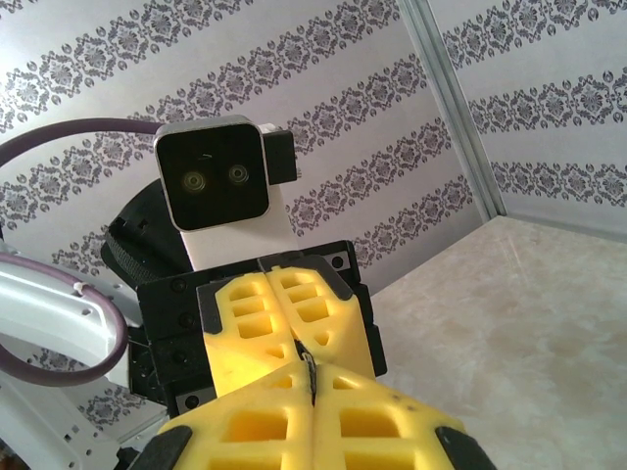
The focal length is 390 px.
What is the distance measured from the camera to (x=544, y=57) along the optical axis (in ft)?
1.814

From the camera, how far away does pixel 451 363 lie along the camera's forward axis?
1.691 feet

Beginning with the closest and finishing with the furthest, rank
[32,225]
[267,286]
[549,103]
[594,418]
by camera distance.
[267,286] → [594,418] → [549,103] → [32,225]

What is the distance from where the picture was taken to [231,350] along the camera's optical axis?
0.107m

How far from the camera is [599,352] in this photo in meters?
0.423

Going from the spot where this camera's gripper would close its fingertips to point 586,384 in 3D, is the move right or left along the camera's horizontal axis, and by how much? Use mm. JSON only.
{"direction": "right", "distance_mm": 286}

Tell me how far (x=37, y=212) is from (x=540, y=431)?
0.779 m

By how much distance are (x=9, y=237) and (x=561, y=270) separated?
885 mm

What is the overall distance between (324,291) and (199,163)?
0.244ft

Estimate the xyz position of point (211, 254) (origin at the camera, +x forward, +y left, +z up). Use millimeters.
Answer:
(174, 46, -7)

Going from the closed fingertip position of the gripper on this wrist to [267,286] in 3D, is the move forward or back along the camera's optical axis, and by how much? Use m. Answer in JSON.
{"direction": "forward", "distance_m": 0.048}

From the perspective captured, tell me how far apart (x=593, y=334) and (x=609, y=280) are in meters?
0.103

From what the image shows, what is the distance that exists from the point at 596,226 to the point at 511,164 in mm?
184

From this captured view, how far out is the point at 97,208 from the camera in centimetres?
66.6

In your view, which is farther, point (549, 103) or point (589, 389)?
point (549, 103)

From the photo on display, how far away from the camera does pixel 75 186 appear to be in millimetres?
651

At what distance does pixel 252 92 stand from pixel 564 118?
50.9 cm

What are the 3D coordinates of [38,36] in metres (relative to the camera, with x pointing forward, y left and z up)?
(0.594, 0.428, 0.315)

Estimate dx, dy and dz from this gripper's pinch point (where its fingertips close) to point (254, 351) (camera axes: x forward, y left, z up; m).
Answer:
(0.012, 0.017, 0.005)

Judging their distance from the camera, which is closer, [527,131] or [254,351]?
[254,351]

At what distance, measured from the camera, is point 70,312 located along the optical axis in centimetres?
27.8

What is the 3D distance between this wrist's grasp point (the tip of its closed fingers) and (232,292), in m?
0.058

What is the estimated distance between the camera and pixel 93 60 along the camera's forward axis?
618 mm

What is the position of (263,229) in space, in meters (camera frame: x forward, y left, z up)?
(0.179, 0.024, 0.004)

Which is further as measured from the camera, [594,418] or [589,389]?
[589,389]

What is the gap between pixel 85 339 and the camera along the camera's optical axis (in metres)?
0.277

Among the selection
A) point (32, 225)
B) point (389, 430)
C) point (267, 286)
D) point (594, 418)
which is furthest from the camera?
point (32, 225)
